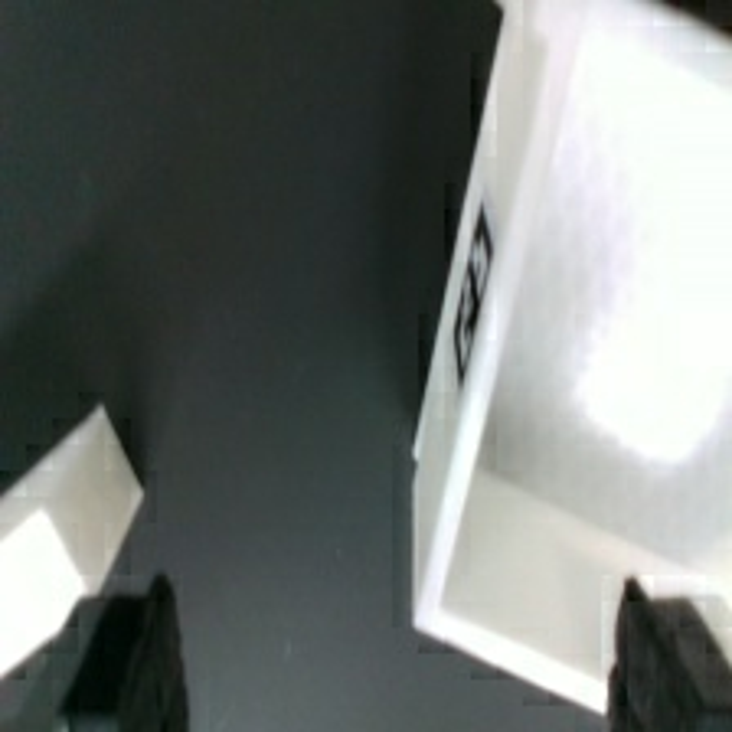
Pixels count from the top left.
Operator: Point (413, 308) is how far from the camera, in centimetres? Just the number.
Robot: 14.9
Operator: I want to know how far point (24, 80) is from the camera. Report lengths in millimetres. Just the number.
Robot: 141
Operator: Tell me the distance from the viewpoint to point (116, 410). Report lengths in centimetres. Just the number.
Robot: 16.4
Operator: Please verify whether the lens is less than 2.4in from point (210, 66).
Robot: No
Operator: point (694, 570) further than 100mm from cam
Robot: Yes
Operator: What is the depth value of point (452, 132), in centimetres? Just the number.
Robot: 13.7
